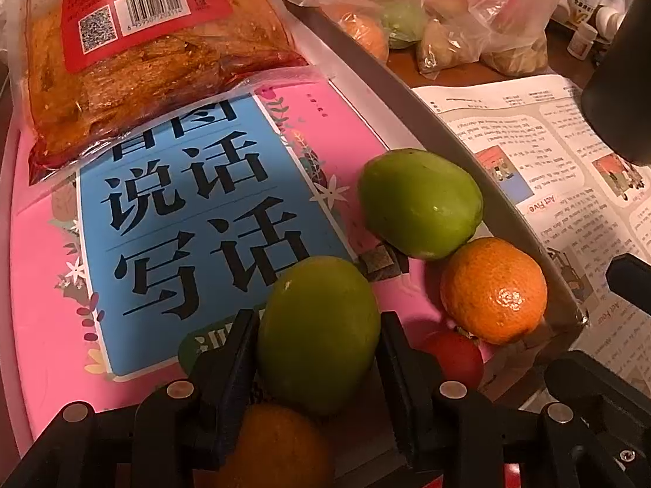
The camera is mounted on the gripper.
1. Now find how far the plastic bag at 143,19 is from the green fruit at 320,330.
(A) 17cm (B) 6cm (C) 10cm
(A) 17cm
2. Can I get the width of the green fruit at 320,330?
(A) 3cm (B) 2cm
(A) 3cm
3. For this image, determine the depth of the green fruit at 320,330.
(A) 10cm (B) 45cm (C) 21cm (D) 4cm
(A) 10cm
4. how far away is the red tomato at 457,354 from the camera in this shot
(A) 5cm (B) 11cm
(B) 11cm
